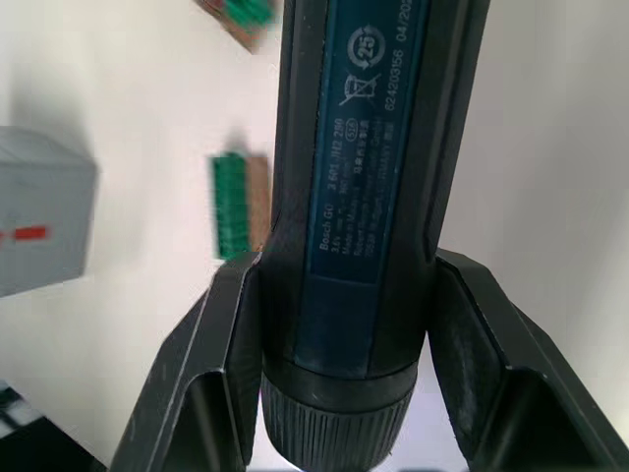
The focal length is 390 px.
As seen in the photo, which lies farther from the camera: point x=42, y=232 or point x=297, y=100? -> point x=42, y=232
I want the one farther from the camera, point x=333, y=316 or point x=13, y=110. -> point x=13, y=110
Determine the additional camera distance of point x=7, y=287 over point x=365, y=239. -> roughly 14.9 cm
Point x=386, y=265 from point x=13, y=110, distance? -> roughly 33.7 cm
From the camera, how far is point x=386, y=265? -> roughly 6.9 cm
